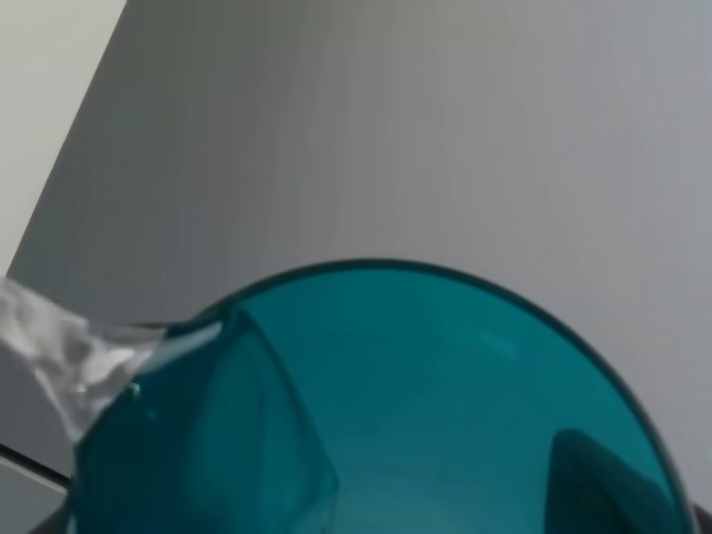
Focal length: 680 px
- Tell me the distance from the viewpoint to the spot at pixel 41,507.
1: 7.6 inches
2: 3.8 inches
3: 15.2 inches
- 3
